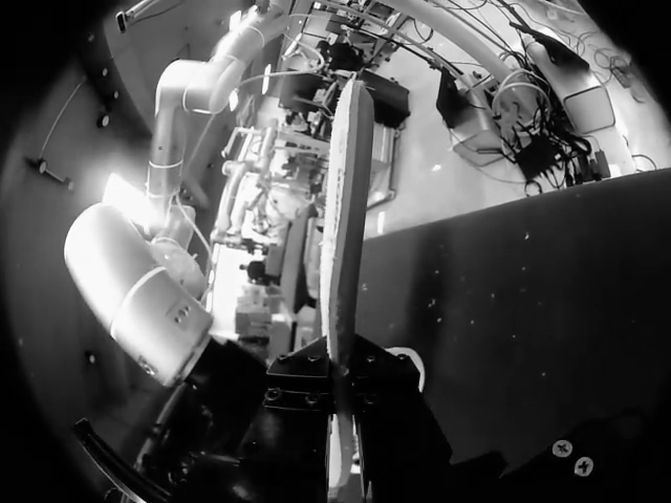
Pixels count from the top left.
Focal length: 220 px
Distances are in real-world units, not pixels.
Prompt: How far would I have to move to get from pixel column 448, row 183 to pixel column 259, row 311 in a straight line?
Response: 181 cm

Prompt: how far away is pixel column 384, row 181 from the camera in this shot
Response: 189 cm

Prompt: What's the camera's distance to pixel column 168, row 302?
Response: 14 cm

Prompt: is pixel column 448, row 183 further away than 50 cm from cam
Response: yes

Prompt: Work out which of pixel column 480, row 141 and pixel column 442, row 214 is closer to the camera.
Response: pixel column 480, row 141

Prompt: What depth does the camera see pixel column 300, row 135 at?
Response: 187 cm

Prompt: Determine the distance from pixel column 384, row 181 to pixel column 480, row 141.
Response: 123 cm

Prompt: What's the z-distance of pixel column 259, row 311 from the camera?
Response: 186 cm

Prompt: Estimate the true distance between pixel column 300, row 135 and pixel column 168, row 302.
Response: 213 cm

